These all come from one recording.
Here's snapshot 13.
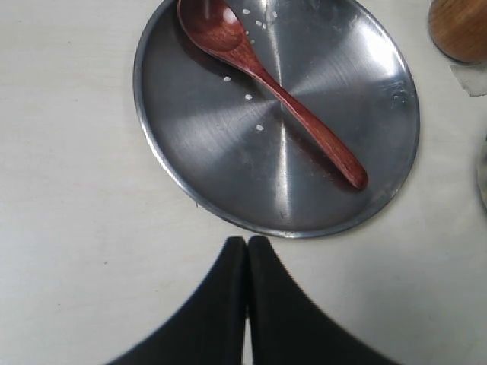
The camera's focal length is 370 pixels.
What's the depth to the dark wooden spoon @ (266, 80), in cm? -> 25.1 centimetres
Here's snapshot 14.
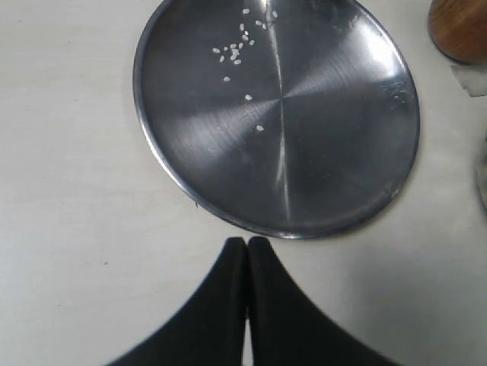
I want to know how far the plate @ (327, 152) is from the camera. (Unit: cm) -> 25.9 centimetres
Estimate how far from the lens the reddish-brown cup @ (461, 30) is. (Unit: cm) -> 28.3 centimetres
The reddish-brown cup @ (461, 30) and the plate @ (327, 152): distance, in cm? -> 14.2 centimetres
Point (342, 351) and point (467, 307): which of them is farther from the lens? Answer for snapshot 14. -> Point (467, 307)
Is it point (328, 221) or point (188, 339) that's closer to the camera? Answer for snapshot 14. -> Point (188, 339)
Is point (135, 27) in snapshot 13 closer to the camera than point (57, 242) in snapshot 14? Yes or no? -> No
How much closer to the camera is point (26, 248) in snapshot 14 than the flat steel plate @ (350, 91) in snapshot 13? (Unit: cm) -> 7.6 centimetres
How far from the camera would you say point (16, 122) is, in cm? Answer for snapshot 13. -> 22.0 centimetres
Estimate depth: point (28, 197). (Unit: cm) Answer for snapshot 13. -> 21.0 centimetres
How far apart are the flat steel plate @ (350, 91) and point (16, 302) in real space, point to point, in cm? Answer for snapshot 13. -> 24.7 centimetres
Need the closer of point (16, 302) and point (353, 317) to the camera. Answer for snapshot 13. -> Point (16, 302)
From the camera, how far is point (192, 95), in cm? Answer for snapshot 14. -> 24.7 centimetres
